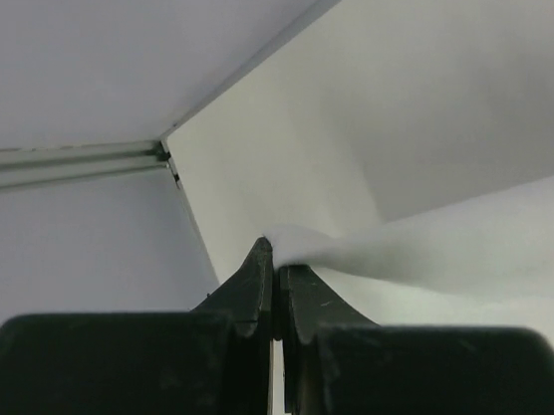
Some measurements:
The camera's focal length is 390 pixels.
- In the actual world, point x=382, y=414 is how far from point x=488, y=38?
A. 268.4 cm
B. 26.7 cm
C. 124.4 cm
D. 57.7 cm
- B.
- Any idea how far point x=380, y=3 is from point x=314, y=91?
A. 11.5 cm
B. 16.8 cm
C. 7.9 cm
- C.
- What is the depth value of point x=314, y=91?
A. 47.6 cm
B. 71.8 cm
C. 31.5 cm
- C.
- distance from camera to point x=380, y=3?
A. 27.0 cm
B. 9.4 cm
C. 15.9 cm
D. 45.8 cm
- A.
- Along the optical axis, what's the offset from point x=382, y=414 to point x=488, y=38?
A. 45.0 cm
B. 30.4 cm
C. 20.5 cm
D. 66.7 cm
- C.
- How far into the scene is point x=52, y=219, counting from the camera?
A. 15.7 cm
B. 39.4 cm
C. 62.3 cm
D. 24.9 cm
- B.
